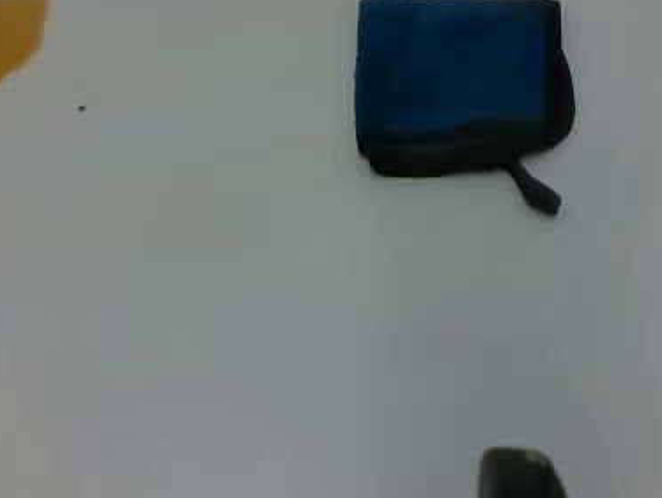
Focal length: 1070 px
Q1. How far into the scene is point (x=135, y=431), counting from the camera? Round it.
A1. 50 cm.

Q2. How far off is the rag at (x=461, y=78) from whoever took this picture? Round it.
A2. 58 cm.

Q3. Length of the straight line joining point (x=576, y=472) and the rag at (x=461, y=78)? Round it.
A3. 22 cm.

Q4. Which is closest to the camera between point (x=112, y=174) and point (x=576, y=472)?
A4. Point (x=576, y=472).

